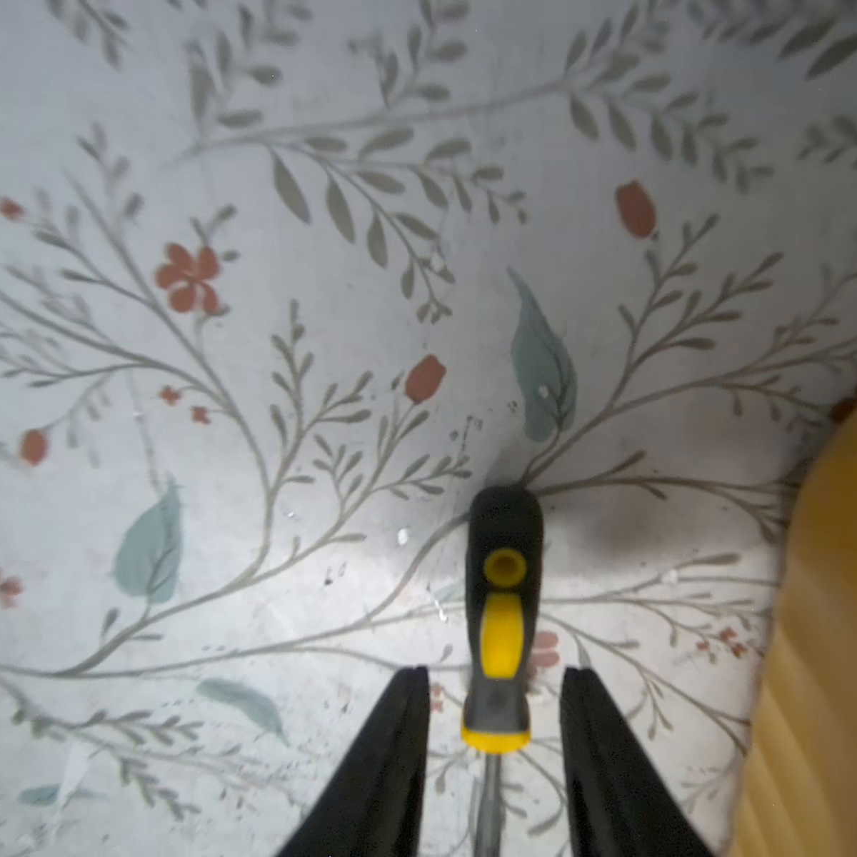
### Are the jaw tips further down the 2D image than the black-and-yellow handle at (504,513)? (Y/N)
Y

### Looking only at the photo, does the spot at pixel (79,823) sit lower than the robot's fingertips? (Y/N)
Y

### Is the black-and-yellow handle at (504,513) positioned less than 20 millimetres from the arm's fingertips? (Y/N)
N

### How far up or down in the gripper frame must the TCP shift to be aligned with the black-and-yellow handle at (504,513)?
up: 31 millimetres

